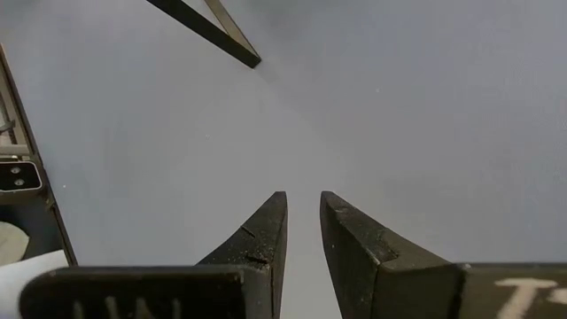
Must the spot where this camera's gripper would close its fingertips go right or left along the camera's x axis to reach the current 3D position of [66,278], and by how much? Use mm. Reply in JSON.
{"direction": "left", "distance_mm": 37}

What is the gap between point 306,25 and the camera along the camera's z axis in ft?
0.748

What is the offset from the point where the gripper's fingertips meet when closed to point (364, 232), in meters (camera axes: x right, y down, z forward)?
(0.010, -0.001, -0.038)

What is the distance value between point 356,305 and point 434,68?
0.564 feet

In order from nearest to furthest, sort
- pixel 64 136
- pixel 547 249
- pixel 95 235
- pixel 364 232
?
pixel 364 232 < pixel 547 249 < pixel 95 235 < pixel 64 136

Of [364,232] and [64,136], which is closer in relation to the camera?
[364,232]

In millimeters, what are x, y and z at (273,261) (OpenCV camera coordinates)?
(-2, 23, 65)

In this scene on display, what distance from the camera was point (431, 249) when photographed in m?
0.185

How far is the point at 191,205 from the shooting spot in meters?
0.273

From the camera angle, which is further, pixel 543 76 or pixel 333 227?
pixel 543 76

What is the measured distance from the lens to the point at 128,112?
316mm

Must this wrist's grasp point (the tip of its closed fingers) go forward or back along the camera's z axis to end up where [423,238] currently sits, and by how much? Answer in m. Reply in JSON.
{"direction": "forward", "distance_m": 0.078}

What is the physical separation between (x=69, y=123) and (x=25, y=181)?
89mm

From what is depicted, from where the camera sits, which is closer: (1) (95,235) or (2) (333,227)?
(2) (333,227)

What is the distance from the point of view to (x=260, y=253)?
0.205 ft

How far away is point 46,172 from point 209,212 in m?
0.278

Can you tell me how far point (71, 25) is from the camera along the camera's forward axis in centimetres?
37.2

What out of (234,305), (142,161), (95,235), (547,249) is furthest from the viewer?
(95,235)

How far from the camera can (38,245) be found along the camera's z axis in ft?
1.216

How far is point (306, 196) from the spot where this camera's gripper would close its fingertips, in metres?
0.115

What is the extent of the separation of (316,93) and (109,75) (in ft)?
0.849

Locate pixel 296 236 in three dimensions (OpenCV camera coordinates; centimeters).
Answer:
(1.1, 5.9, 22.6)

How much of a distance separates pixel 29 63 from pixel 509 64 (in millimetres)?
565

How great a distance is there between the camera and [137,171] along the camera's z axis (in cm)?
30.7

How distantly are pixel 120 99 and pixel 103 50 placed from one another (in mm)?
73

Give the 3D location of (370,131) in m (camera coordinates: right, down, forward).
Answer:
(0.062, -0.020, 0.204)

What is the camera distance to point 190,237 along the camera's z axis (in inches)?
10.73
